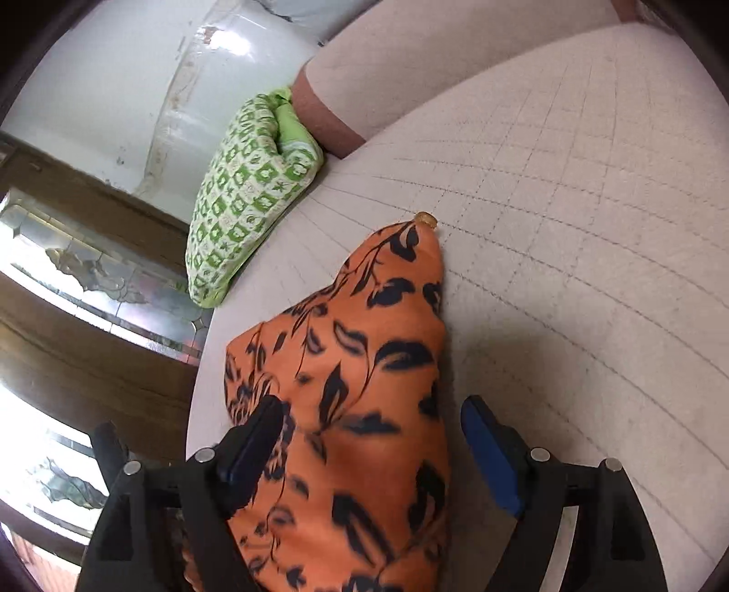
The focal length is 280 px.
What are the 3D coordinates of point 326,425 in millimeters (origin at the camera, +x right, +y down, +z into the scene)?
(-23, 57, 145)

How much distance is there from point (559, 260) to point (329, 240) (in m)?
0.290

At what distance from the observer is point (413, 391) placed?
0.127 meters

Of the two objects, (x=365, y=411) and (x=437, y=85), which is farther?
(x=437, y=85)

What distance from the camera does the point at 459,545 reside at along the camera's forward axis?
111 mm

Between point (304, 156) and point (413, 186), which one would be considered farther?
point (304, 156)

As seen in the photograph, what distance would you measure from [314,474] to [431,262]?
0.149 m

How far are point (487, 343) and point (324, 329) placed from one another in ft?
0.334

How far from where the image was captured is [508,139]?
0.635ft

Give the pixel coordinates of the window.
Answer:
[28,437]

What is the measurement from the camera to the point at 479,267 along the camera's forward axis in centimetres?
17.7

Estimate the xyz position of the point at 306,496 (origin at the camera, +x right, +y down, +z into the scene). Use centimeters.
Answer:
(-3.6, 10.2, 13.6)

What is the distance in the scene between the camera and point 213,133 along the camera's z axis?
725mm

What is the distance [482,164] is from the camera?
0.684 feet

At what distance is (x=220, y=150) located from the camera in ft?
1.686

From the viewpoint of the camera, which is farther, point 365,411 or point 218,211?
point 218,211

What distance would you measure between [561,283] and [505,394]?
71 millimetres

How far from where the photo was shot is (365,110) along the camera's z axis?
42.0 cm
